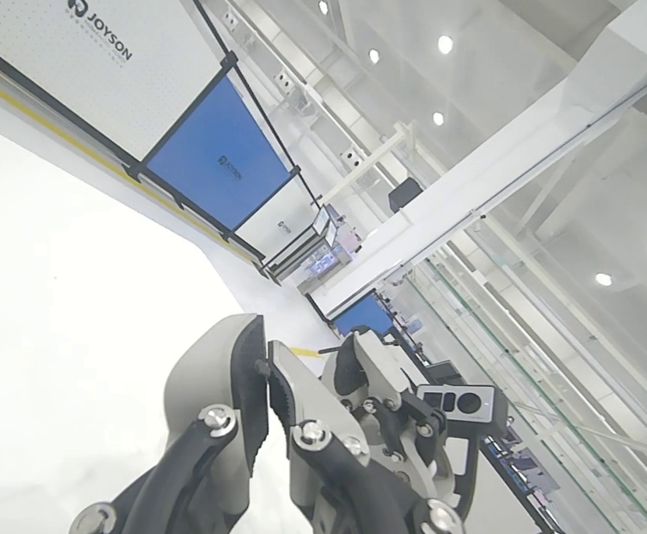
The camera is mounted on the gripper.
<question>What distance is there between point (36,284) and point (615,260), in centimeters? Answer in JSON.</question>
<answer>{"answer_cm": 453}</answer>
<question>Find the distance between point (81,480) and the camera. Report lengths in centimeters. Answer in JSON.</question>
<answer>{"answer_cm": 18}</answer>
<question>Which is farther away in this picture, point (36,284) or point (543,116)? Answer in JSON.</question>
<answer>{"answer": "point (543,116)"}</answer>
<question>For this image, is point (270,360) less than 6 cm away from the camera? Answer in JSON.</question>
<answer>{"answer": false}</answer>
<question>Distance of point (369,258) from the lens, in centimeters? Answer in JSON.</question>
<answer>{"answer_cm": 336}</answer>
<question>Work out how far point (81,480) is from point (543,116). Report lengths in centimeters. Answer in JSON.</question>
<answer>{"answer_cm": 330}</answer>
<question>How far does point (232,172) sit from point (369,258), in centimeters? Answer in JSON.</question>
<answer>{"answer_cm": 138}</answer>
